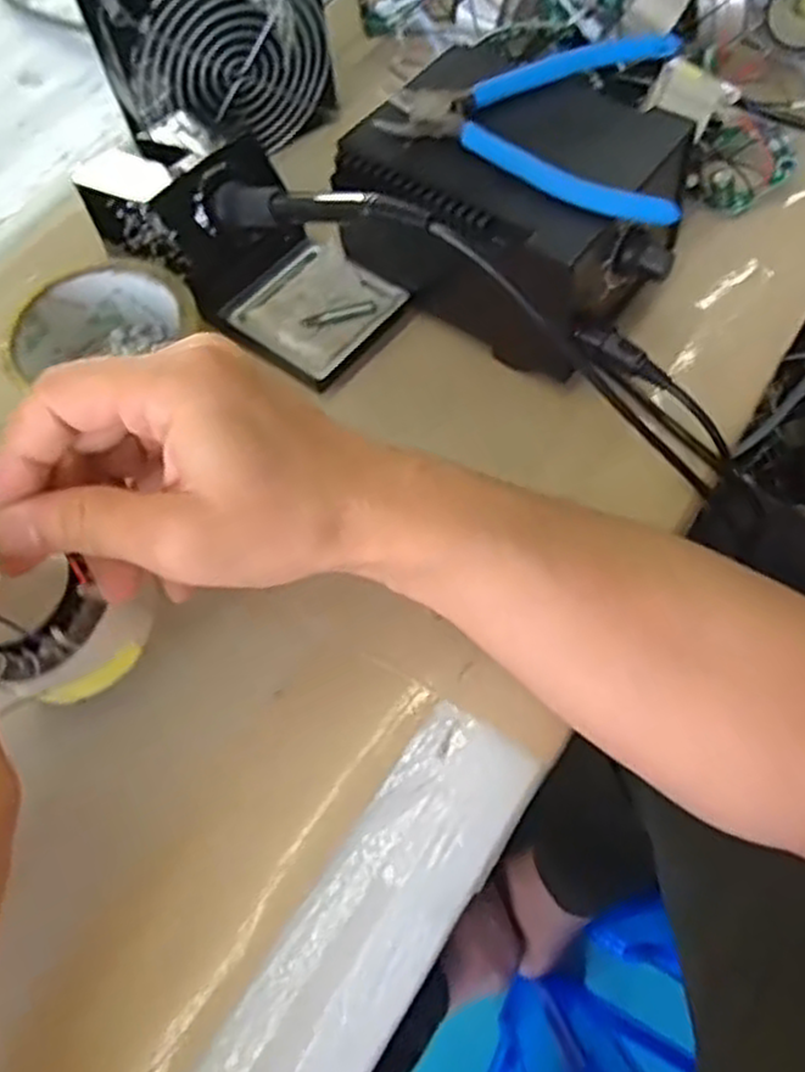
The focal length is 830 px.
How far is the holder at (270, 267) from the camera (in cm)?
40.4
